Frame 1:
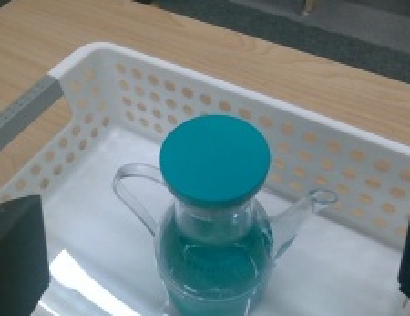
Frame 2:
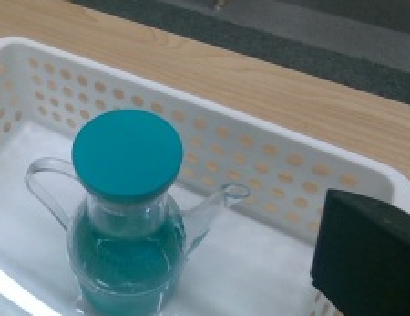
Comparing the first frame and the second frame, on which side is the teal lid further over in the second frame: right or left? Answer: Left
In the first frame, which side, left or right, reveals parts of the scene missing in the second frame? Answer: Left
